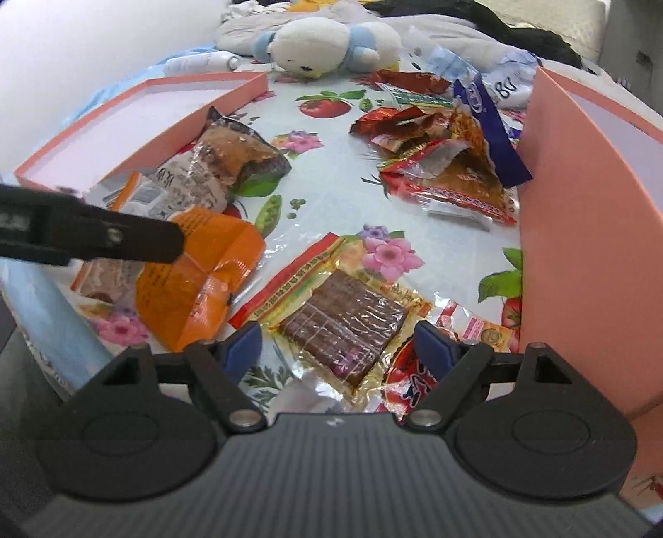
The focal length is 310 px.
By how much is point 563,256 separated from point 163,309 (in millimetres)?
209

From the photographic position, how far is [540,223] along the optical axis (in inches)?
6.81

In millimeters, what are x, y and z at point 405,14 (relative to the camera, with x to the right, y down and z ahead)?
(203, -714, 682)

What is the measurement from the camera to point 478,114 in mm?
230

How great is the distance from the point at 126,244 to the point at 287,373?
0.097m

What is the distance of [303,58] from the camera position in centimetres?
42.1

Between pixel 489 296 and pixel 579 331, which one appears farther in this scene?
pixel 489 296

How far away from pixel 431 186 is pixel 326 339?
160 mm

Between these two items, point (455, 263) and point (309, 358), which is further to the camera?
point (455, 263)

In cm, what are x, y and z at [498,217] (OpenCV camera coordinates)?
(13.4, -3.3, 22.8)

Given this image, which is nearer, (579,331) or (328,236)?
(579,331)

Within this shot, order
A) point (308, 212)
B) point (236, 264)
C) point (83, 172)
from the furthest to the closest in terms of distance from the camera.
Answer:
point (83, 172) → point (308, 212) → point (236, 264)

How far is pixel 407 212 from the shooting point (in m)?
0.233

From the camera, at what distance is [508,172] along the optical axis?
229mm

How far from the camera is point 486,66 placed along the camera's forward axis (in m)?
0.471

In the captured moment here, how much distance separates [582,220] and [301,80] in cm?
49.6

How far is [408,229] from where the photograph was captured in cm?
22.0

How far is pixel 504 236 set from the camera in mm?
216

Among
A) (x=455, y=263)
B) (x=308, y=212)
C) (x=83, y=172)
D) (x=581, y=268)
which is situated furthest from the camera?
(x=83, y=172)

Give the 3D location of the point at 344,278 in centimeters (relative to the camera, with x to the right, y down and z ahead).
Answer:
(0.5, 1.3, 18.8)

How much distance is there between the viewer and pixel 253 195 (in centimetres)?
24.8

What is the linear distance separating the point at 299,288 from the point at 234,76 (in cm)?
43.3

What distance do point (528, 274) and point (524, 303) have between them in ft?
0.073
